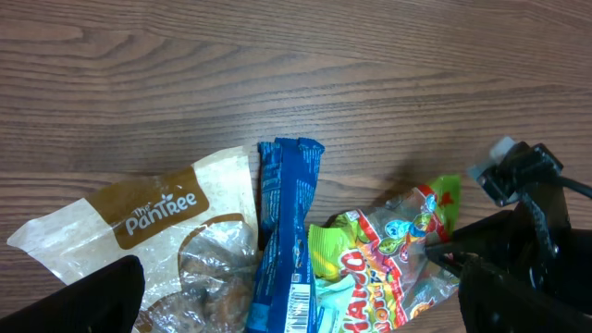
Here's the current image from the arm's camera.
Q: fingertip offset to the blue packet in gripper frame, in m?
Left: 0.008 metres / down: 0.106 metres / forward: 0.079 metres
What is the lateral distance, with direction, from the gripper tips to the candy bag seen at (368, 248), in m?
Right: 0.063 metres
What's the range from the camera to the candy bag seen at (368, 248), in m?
0.264 metres
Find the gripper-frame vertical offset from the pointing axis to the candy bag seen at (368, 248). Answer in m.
Down: 0.107 metres
